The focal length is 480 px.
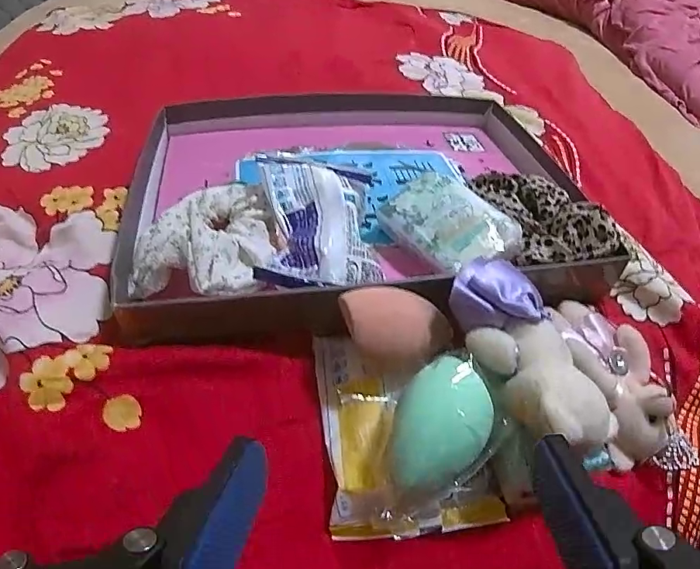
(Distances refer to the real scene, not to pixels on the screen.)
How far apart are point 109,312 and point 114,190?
0.362 feet

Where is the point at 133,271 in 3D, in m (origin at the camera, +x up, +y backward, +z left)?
(0.008, -0.224, 0.110)

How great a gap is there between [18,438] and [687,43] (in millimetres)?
1108

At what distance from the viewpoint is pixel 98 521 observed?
0.165m

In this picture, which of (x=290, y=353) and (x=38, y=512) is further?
(x=290, y=353)

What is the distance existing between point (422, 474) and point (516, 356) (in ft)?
0.205

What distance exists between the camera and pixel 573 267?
0.252 metres

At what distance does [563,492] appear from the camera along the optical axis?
0.085m

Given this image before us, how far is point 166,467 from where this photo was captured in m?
0.185

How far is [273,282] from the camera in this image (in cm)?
23.1

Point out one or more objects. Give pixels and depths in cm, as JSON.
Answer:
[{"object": "shallow dark cardboard box", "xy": [330, 312], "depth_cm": 23.3}, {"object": "peach makeup sponge", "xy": [392, 319], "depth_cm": 20.5}, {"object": "red flowered blanket", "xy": [20, 474], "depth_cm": 16.9}]

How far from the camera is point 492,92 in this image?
492mm

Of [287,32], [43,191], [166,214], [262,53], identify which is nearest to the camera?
[166,214]

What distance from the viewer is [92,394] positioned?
19.3cm

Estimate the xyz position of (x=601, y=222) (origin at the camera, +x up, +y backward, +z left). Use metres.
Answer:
(0.041, -0.263, -0.154)

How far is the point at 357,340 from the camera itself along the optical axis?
0.201m

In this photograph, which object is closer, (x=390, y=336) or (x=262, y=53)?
(x=390, y=336)

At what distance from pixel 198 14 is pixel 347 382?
56.7cm
